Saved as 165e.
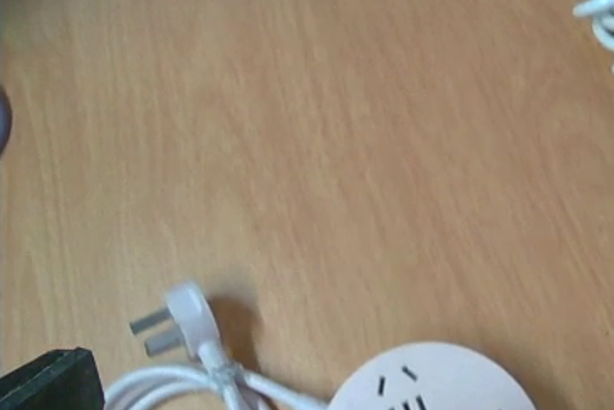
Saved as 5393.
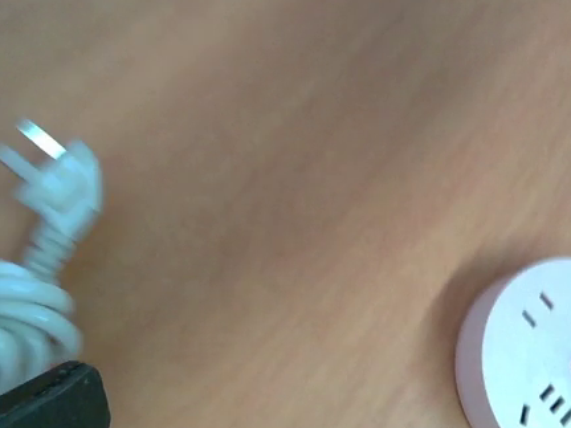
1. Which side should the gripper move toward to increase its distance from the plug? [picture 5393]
right
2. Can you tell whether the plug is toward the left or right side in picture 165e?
left
